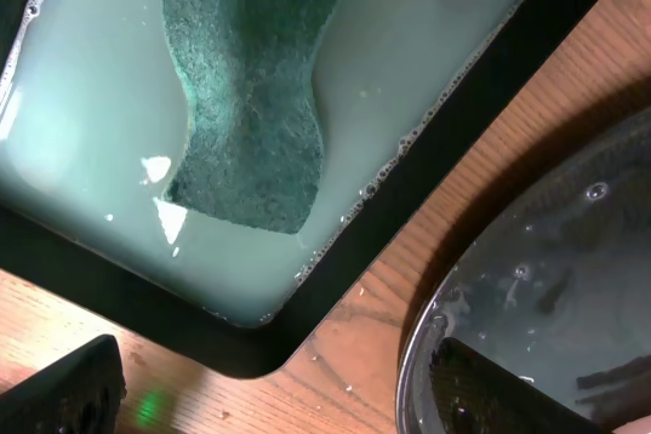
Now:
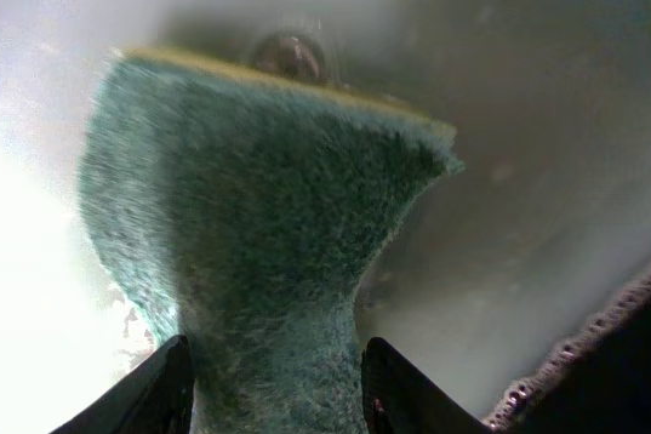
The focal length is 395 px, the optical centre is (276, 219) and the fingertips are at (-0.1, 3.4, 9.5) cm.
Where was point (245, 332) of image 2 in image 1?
[257, 69]
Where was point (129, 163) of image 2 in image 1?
out of view
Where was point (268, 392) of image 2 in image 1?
[267, 114]
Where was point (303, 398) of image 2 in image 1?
[284, 126]
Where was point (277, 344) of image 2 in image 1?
[271, 84]
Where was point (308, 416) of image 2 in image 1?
[287, 138]
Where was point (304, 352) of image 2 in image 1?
[285, 96]
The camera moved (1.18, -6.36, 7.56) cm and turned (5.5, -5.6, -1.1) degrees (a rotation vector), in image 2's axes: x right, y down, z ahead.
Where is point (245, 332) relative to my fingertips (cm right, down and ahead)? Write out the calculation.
Match in image 1: (257, 69)
Lens distortion: small
With the camera's turn undone = (257, 69) rotated by (-5.5, 5.6, 1.1) degrees = (298, 111)
Disparity in y = 111 − 332 = -221 px
Pixels from centre = 111 − 219 = -108 px
Depth = (focal length × move down − pixels from centre × move ahead) / disparity = (395 × (-6.36) − (-108) × 7.56) / (-221) = (-2512.2 − (-816.48)) / (-221) = -1695.72 / (-221) = 7.7 cm
Right of the camera = (x − centre x) × depth / focal length = (245 − 276) × 7.7 / 395 = -0.6 cm
Down from the camera = (y − centre y) × depth / focal length = (332 − 219) × 7.7 / 395 = 2.2 cm
Offset = (right, down, depth) − fingertips = (-0.6, 2.2, 7.7) − (-0.1, 3.4, 9.5) = (-0.5, -1.2, -1.8) cm
Between the fingers? no
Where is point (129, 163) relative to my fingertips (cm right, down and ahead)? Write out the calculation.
Match in image 1: out of view, so can't triangulate
Depth ≈ 7.8 cm
Right of the camera = (x − centre x) × depth / focal length = (129 − 276) × 7.8 / 395 = -2.9 cm
Down from the camera = (y − centre y) × depth / focal length = (163 − 219) × 7.8 / 395 = -1.1 cm
Offset = (right, down, depth) − fingertips = (-2.9, -1.1, 7.8) − (-0.1, 3.4, 9.5) = (-2.8, -4.5, -1.7) cm
Between the fingers? no
